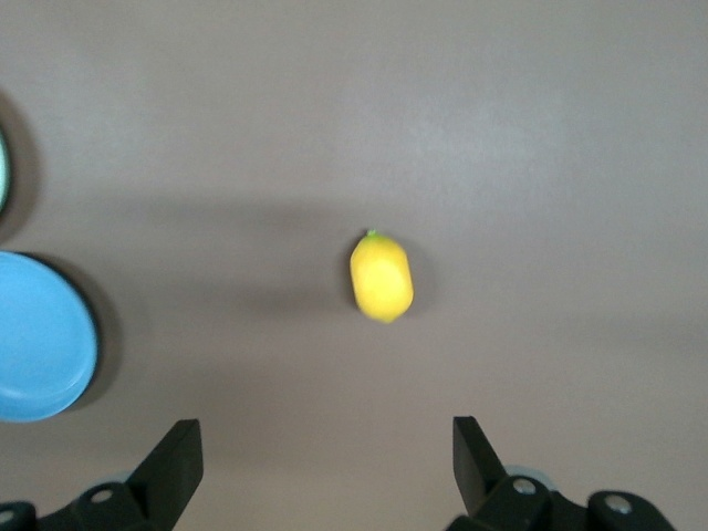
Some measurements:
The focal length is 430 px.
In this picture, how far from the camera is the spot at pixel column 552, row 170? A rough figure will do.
Approximately 0.43 m.
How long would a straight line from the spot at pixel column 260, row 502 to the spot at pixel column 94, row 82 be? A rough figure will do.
Approximately 0.51 m.
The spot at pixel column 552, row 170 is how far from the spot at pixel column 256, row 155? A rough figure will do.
Approximately 0.30 m.
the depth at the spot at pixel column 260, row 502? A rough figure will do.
Approximately 0.52 m.
